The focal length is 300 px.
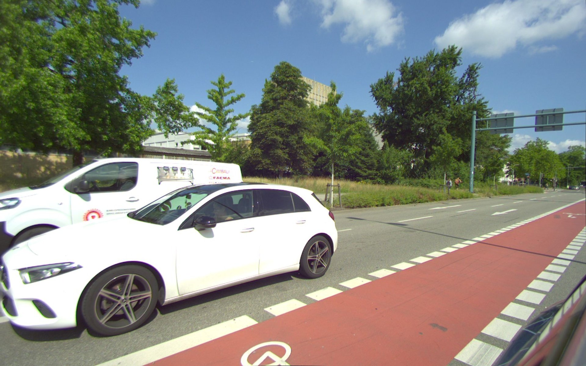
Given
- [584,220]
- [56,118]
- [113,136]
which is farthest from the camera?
[113,136]

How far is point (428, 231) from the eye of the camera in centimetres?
926

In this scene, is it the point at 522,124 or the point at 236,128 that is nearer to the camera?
the point at 236,128

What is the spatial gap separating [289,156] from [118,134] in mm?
14573

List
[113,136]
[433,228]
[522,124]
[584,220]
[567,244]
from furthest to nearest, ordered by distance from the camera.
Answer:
[522,124]
[113,136]
[584,220]
[433,228]
[567,244]

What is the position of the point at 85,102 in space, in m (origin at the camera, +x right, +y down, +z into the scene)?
(-9.86, -3.60, 14.63)

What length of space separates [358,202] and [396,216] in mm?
2625

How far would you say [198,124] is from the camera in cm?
2274

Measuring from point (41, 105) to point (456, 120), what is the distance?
147 ft

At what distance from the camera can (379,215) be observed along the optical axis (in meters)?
12.9

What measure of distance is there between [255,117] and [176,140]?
119 feet

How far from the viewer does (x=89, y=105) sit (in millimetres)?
17213

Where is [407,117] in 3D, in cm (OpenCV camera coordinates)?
(1605, -801, 4098)

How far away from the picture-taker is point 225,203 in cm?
422

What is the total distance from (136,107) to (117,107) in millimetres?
3037

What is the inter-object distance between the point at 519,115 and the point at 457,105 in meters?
11.6

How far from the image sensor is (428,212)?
48.9 ft

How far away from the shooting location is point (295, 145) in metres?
26.6

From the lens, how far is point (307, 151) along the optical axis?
91.0 ft

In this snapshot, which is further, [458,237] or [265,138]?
[265,138]

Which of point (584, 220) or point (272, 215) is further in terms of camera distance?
point (584, 220)

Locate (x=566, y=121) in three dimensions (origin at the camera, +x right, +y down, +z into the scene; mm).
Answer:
(22135, -4438, 24210)

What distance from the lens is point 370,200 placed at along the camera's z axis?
16.1 m
